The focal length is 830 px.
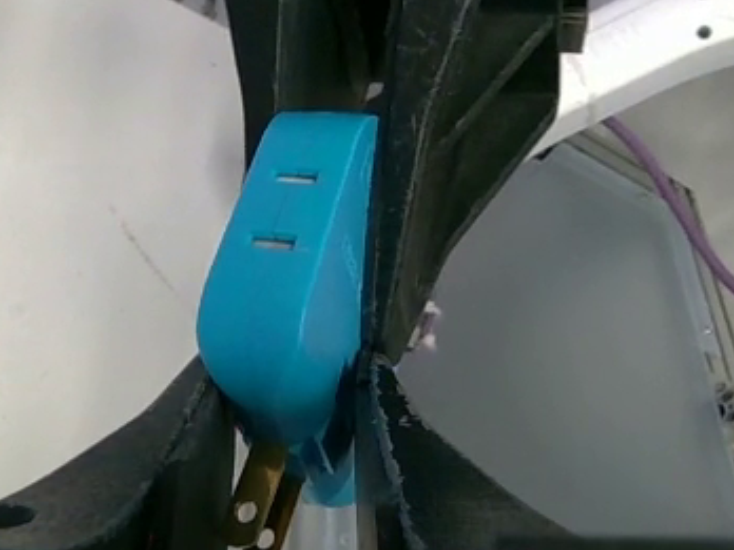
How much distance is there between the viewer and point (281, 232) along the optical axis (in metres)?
0.12

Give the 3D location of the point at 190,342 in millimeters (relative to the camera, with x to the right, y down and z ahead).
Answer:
(-105, 40, 486)

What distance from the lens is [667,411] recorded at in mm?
755

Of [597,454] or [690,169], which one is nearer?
[597,454]

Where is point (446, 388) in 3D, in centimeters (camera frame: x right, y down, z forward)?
(5.6, 8.1, 59.6)

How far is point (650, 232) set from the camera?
0.91 m

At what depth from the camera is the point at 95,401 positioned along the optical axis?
1.417 feet

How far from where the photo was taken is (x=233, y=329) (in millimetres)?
117

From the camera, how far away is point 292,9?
0.477 ft

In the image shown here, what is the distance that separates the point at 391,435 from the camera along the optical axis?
10.6 cm

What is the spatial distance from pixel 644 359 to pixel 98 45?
1.786 ft

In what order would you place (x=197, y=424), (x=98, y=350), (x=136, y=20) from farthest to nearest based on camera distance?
(x=136, y=20) → (x=98, y=350) → (x=197, y=424)

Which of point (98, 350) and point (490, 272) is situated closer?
point (98, 350)

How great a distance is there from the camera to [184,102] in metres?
0.58

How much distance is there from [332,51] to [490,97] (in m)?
0.03

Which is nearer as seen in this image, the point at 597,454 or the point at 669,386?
the point at 597,454

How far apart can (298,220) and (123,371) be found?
13.88 inches

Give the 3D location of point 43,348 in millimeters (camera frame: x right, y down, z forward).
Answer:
(-171, 39, 428)

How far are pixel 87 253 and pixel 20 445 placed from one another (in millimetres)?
122

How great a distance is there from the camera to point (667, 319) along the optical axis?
0.84 meters

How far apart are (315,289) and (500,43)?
2.89 inches

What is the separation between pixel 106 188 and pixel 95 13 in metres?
0.15

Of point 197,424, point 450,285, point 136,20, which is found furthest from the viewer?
point 450,285
